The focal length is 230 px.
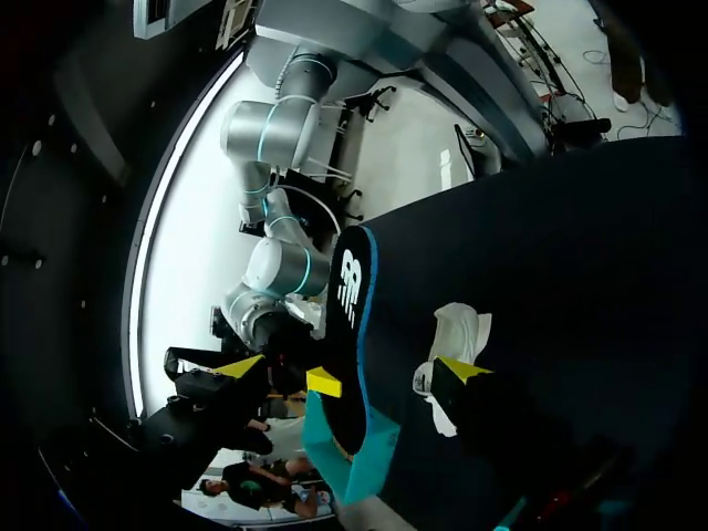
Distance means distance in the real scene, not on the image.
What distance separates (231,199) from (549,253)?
3354 mm

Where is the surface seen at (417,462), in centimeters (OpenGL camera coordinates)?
(17.2, -50.4, -44.2)

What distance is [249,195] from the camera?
1.842 ft

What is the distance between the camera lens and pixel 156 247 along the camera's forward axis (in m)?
2.27

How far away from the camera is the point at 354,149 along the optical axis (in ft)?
10.31

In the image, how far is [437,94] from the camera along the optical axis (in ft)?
1.83

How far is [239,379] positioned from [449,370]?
3.33 inches

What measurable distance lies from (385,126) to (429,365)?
287.1 centimetres

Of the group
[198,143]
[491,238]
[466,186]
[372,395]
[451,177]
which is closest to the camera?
[491,238]

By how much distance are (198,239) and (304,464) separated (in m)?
2.90

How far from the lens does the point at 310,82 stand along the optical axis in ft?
1.22

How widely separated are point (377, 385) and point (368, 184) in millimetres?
2350

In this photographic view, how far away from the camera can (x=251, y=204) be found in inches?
23.64

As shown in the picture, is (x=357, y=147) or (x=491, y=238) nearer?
(x=491, y=238)

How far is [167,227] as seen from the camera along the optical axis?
2.35 meters

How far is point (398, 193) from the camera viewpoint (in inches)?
80.92

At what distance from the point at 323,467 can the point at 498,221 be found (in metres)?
0.93

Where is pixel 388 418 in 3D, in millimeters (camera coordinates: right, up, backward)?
(107, -433, -582)

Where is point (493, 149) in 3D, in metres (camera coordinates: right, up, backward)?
(0.688, 0.588, -0.871)

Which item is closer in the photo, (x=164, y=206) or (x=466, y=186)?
(x=466, y=186)

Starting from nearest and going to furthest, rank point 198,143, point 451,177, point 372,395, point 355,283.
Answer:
point 355,283 < point 372,395 < point 451,177 < point 198,143

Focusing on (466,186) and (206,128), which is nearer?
(466,186)

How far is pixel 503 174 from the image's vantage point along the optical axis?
0.42 m
